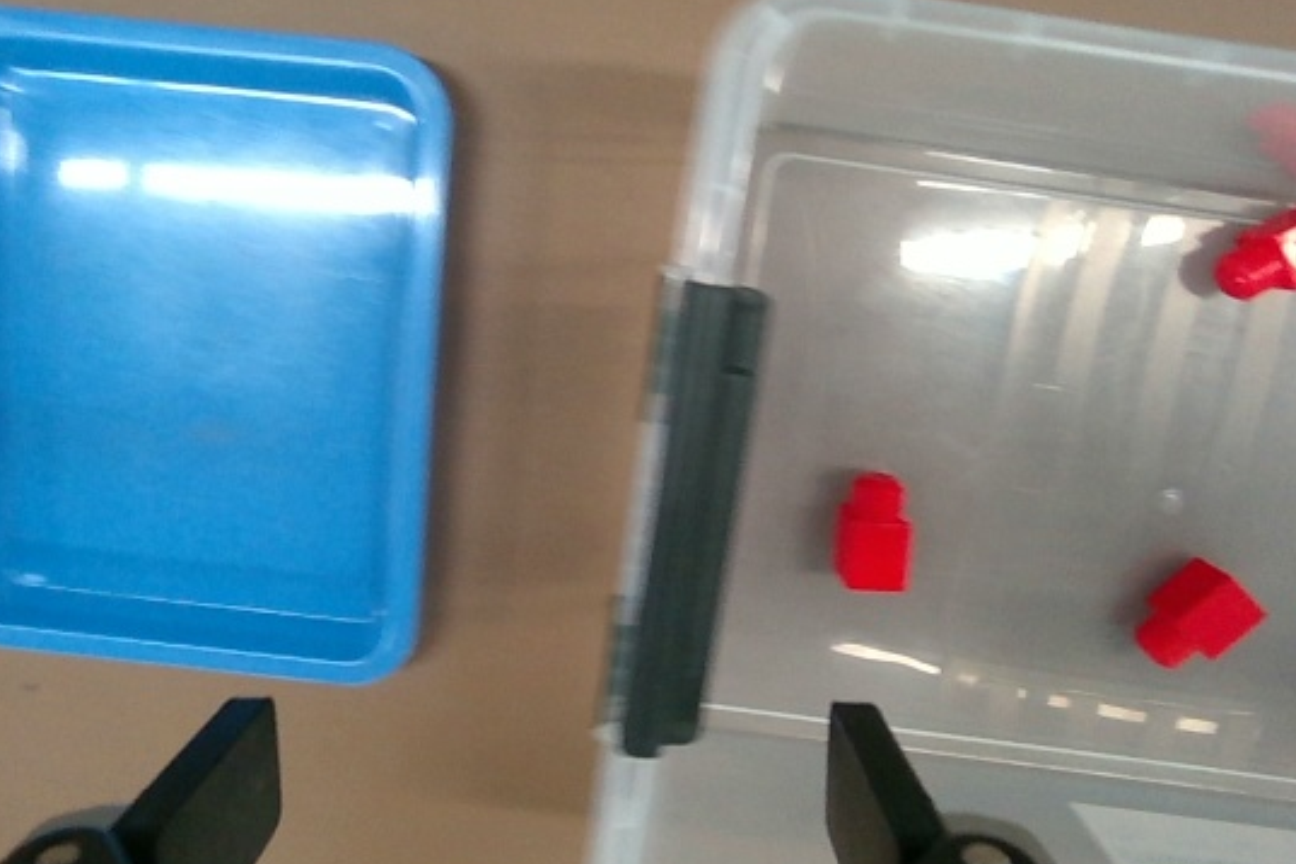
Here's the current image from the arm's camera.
**Question:** Teleop here, how wide is the red block at [1200, 609] so I can set the jaws?
**Answer:** 0.059 metres

**Question:** How far does the box at [966, 213] sit from the blue tray at [182, 223]?
**Answer:** 0.408 metres

**Question:** If I'm looking through this camera, how far away is the red block at [1200, 609]?
**Answer:** 0.488 metres

**Question:** From where this photo was taken, how far away is the blue tray at [182, 223]?
**Answer:** 0.489 metres

